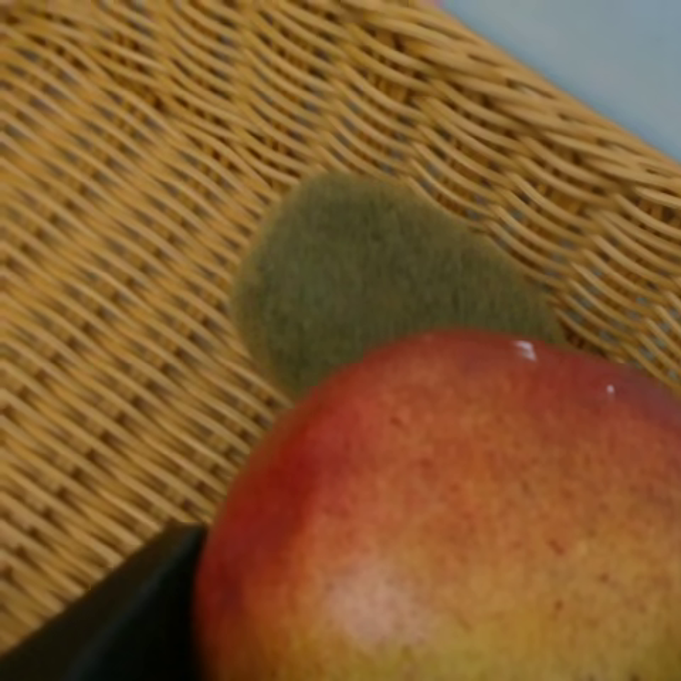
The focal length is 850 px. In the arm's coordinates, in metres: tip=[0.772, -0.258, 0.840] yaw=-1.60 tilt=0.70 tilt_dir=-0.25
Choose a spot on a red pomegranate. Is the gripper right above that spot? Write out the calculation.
Red pomegranate: at (490, 512)
Spot straight below the gripper: (485, 566)
Gap right in the picture ~ -0.006 m
Gap up in the picture ~ 0.005 m
Picture right, in the arm's axes = (cos(yaw), sin(yaw)) = (cos(-1.60), sin(-1.60)) = (-0.029, -1.000)
Picture up, in the arm's axes = (-sin(yaw), cos(yaw)) = (1.000, -0.029)
Move = gap right * picture right + gap up * picture up = -0.006 * (-0.029, -1.000) + 0.005 * (1.000, -0.029) = (0.005, 0.006) m
New position = tip + move = (0.772, -0.258) + (0.005, 0.006) = (0.777, -0.252) m
Distance to move = sqrt(0.005**2 + 0.006**2) = 0.008 m
Lined up (within 0.02 m)? 0.008 < 0.02, so yes
